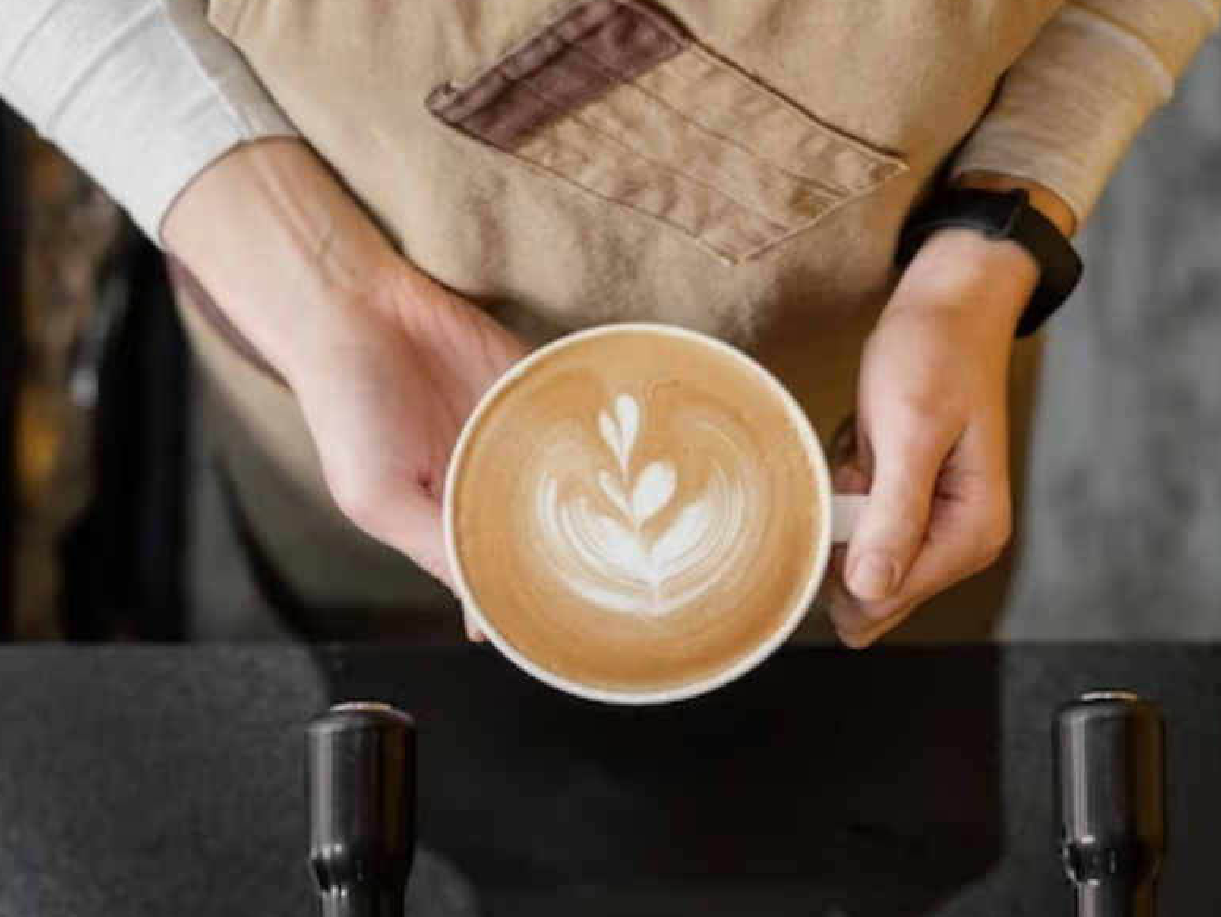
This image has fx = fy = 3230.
Estimate the camera's range to the white coffee cup at (819, 540). [mm] A rough figure will do. Somewhere near 982 millimetres.
Estimate the camera's range to the apron pocket at (663, 127). [mm] A rough figure will do. Somewhere near 992 millimetres.
Estimate the camera's range to the black smartwatch at (1002, 228). [mm] A rough figure will do. Somewhere near 1050 millimetres.
Estimate the camera's range to point (828, 786). [mm] A rough figure will do. Somewhere near 1094 millimetres.
Estimate the camera's range to point (945, 319). [mm] A rough figure will do. Somewhere near 1040 millimetres.
